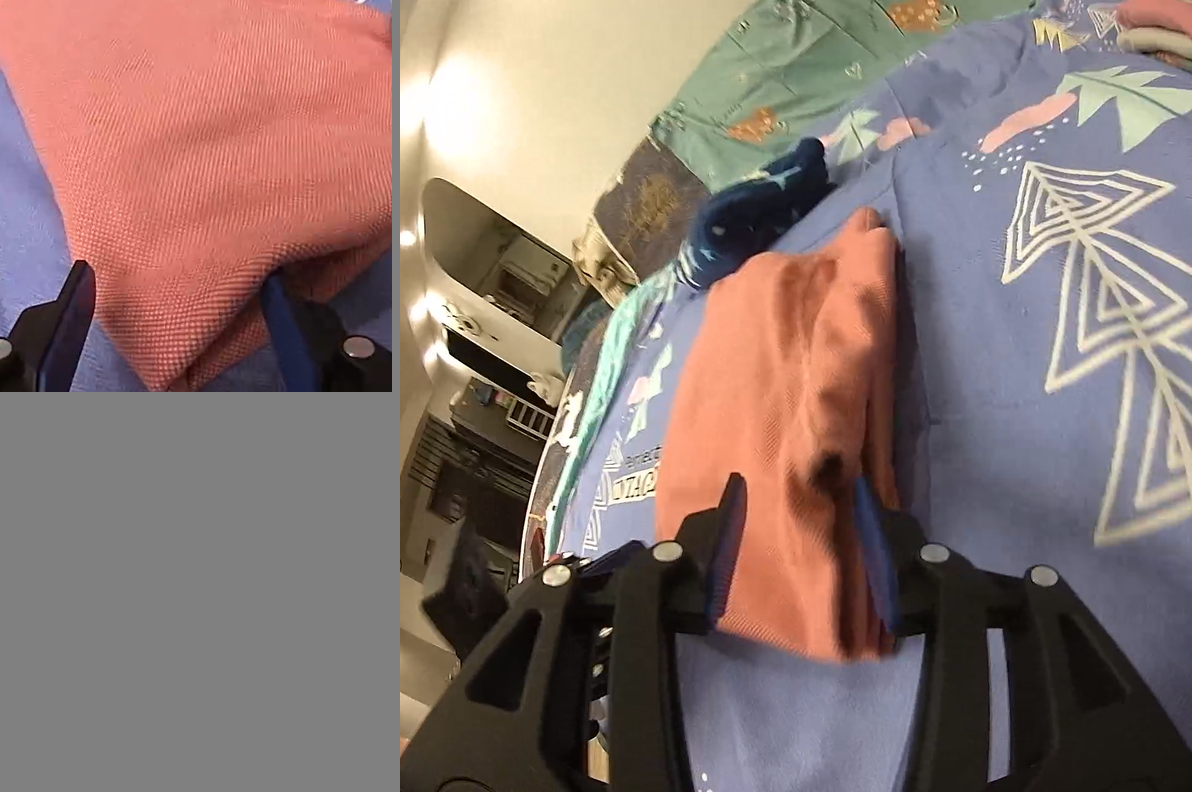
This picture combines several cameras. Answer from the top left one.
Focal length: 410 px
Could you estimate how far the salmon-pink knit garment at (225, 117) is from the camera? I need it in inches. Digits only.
6.1
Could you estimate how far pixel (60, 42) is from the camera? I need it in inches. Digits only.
7.6
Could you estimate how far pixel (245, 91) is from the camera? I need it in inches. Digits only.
6.3
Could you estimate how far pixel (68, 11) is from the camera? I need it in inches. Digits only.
8.2
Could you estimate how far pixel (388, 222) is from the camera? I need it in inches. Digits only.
5.2
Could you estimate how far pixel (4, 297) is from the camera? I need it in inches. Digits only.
6.0
